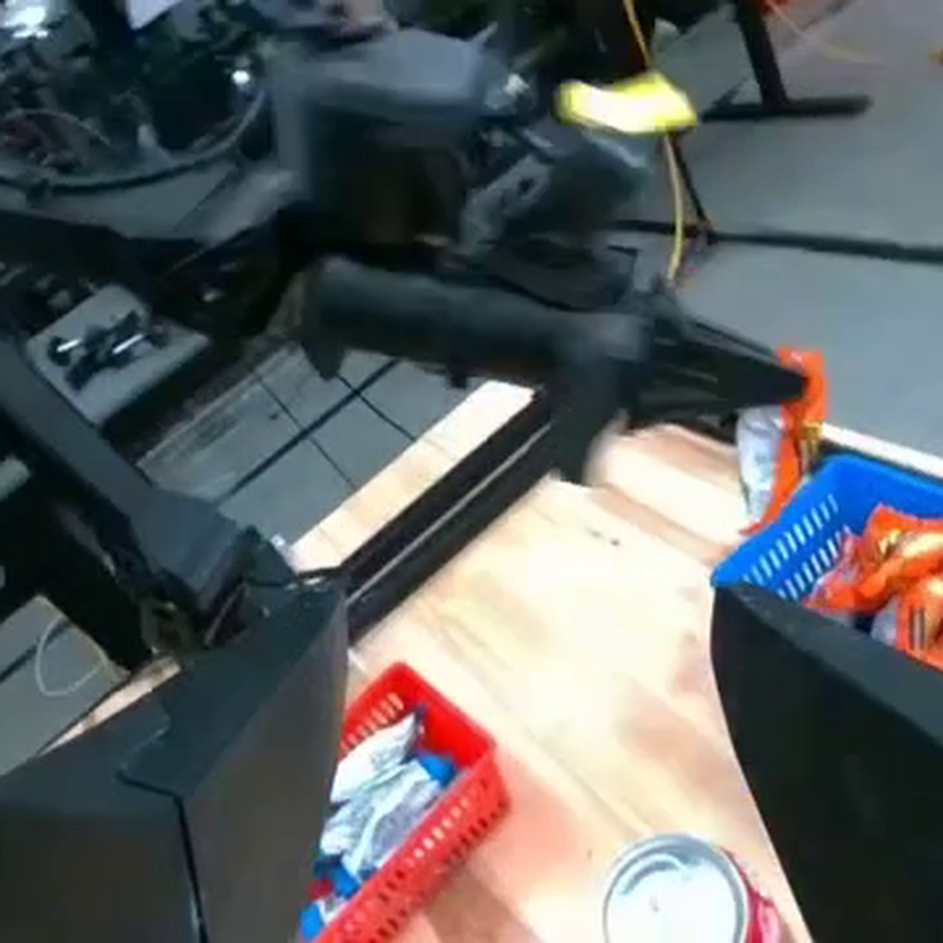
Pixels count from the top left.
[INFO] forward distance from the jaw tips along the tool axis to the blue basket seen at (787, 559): 34.1 centimeters
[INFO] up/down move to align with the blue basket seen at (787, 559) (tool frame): 16.1 centimeters down
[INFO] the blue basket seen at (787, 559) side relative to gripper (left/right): right
